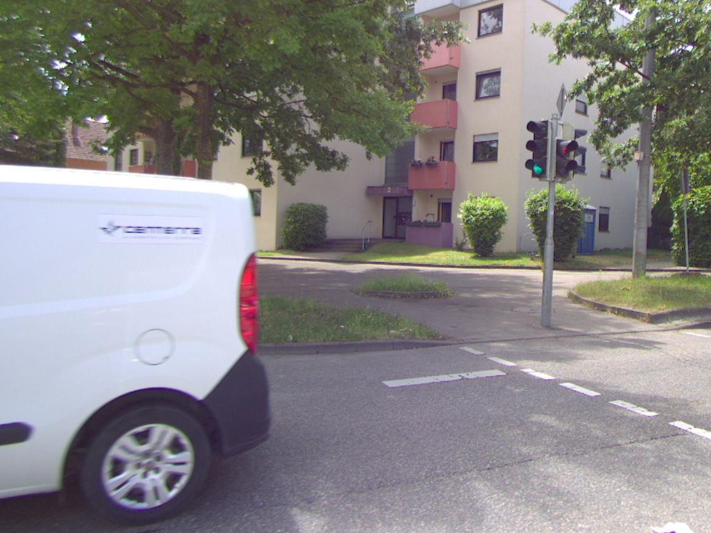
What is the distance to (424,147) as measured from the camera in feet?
94.6

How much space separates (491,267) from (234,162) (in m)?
15.3

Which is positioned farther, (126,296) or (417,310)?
(417,310)

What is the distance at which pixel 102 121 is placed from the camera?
11545mm

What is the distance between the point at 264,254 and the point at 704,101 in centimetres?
1072

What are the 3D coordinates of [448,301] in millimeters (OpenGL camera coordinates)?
(1849, -668, -11691)

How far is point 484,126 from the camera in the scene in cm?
2548

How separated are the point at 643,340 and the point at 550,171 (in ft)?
9.35

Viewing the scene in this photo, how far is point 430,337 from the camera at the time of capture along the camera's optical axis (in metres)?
8.15

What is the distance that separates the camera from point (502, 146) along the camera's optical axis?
81.3 feet

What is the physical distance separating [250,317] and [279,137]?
9115 mm

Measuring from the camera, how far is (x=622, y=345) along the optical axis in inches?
303

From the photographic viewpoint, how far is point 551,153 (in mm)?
9021

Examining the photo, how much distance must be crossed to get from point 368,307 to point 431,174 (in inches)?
938

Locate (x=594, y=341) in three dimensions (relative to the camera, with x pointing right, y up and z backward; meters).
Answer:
(3.36, -1.03, -8.08)

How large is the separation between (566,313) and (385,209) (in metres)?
20.7

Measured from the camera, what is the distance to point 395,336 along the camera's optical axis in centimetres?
800

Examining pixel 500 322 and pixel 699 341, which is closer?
pixel 699 341

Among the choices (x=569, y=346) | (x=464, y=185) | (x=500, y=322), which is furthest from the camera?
(x=464, y=185)

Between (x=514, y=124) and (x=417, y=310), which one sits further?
(x=514, y=124)

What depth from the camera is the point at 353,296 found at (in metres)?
3.66

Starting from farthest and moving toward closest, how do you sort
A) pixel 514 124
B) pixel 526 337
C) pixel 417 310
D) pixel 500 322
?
pixel 514 124
pixel 417 310
pixel 500 322
pixel 526 337

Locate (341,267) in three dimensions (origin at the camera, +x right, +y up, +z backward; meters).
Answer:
(-0.08, -0.01, -3.63)
